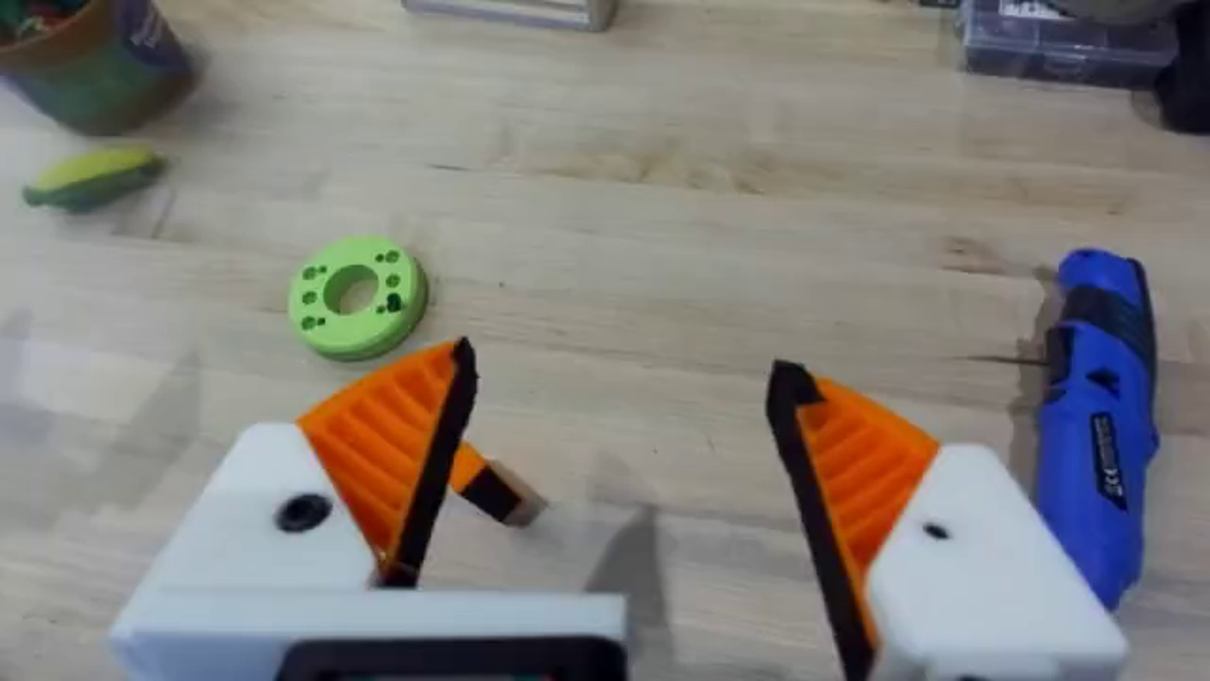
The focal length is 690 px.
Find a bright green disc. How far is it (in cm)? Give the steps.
Pixel: (356, 299)
Opposite edges: (304, 343), (412, 253)
Size in pixels = √((412 − 304)² + (343 − 253)²) = 141 px
Real size ≈ 8.9 cm
Depth = focal length × real size ÷ size in pixels = 690 × 8.9 ÷ 141 = 43.6 cm
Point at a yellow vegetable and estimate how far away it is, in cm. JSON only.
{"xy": [89, 178], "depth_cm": 51.6}
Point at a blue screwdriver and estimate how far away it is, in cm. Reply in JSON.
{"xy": [1103, 417], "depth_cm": 35.2}
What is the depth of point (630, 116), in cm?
52.2
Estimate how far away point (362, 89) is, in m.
0.564
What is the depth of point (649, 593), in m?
0.378
